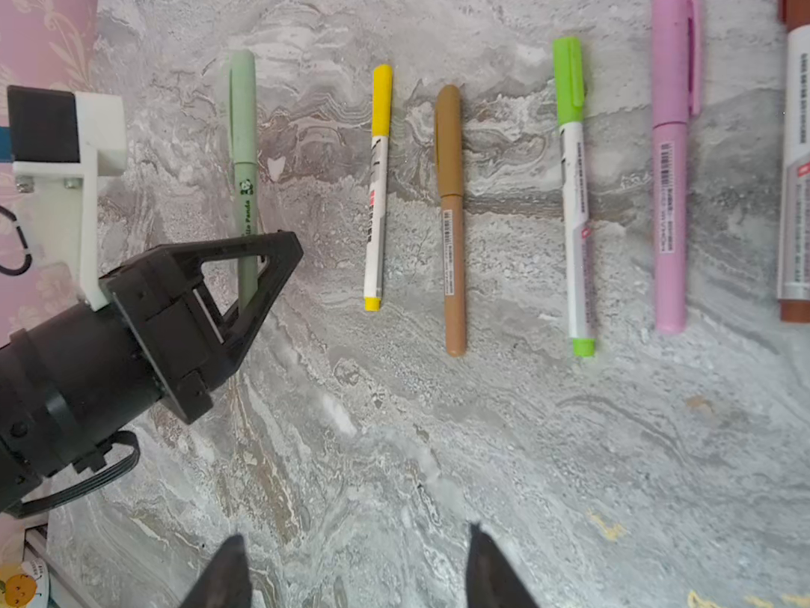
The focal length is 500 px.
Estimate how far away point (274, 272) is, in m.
0.27
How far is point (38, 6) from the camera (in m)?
0.66
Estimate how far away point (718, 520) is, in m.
0.19
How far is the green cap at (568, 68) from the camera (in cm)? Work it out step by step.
True size: about 3.8 cm
Edges: (566, 38), (573, 121)
Apparent size = sqrt((573 - 566)^2 + (121 - 38)^2) = 83 px
Depth = focal length * true size / apparent size = 500 * 3.8 / 83 = 22.9 cm
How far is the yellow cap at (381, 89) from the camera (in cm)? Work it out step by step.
True size: about 4.1 cm
Edges: (380, 135), (383, 65)
Apparent size = sqrt((383 - 380)^2 + (135 - 65)^2) = 70 px
Depth = focal length * true size / apparent size = 500 * 4.1 / 70 = 29.3 cm
